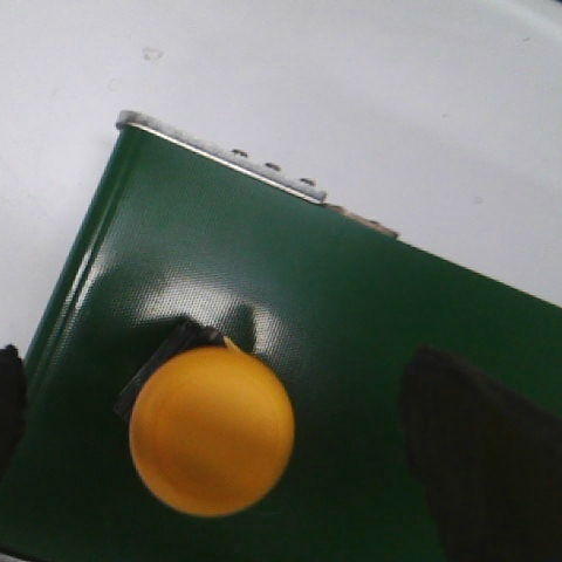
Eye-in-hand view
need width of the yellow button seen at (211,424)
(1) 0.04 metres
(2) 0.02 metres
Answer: (1) 0.04 metres
